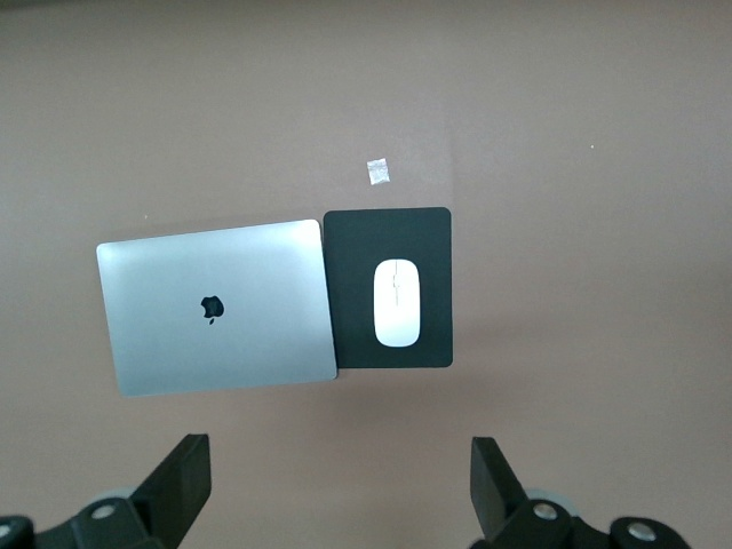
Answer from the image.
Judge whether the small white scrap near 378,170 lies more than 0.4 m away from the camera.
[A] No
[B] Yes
[B] Yes
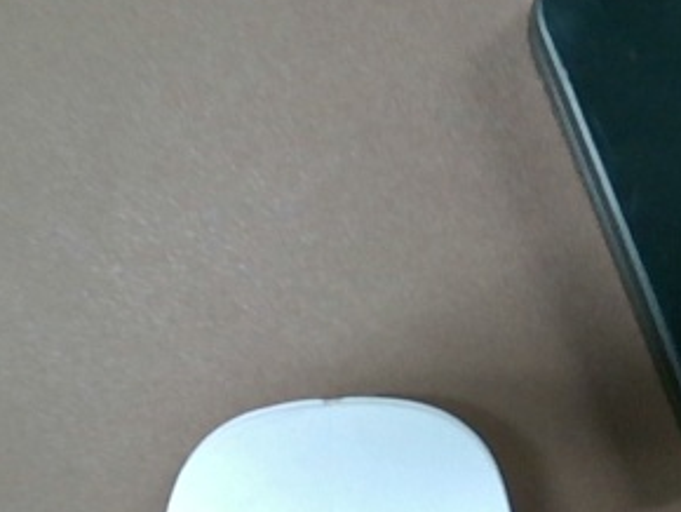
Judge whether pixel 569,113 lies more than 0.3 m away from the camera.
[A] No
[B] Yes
[A] No
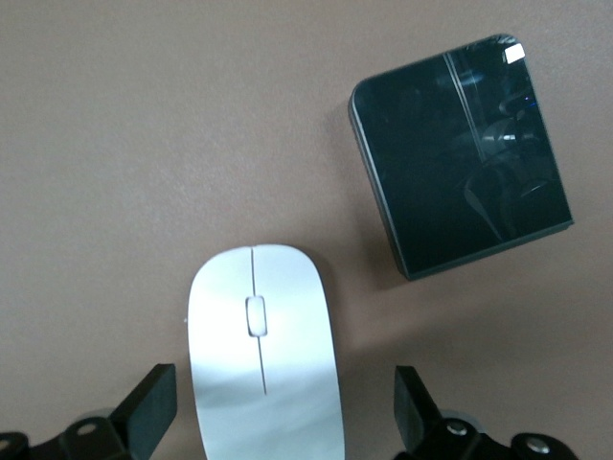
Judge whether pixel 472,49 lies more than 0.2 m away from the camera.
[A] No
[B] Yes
[A] No
